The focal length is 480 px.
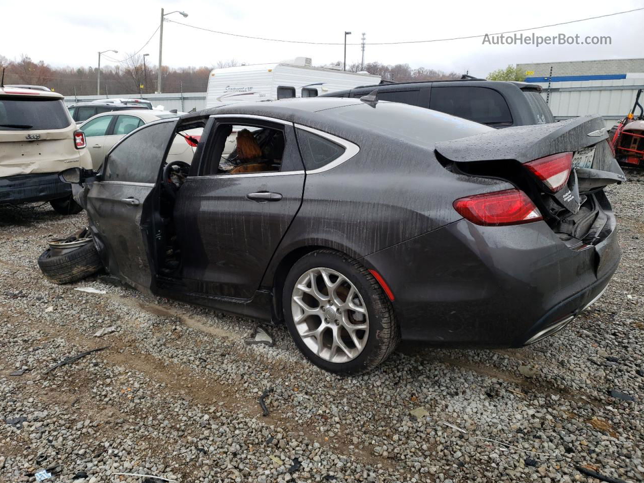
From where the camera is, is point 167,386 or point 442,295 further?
point 167,386

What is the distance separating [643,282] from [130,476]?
443 centimetres

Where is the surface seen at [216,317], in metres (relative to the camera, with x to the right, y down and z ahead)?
(-0.85, 0.61, 3.81)

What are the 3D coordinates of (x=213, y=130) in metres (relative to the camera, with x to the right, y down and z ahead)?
(-0.78, -0.79, 3.40)

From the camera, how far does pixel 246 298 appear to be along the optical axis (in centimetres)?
320

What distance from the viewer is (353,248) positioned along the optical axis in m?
2.53

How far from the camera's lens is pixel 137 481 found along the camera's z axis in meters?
2.13

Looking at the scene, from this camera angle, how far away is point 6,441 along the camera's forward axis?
2.40 m

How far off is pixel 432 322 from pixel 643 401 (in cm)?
126

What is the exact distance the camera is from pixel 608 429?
2.36 meters

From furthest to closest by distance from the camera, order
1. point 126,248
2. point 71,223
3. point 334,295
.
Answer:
point 71,223 > point 126,248 > point 334,295

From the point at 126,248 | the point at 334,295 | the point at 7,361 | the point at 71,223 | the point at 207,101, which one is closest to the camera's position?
the point at 334,295

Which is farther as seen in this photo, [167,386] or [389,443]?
[167,386]

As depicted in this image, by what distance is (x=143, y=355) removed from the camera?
3.25 m

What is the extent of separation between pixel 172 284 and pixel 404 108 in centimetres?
217

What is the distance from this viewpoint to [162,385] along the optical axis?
2.88 metres

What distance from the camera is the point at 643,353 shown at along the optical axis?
10.0 feet

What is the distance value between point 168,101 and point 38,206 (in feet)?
75.6

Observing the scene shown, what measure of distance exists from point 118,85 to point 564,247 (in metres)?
64.0

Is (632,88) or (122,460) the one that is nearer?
(122,460)

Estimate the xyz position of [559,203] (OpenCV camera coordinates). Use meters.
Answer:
(1.16, -0.19, 2.32)

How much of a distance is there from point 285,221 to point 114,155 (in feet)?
7.35

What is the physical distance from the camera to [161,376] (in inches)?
117
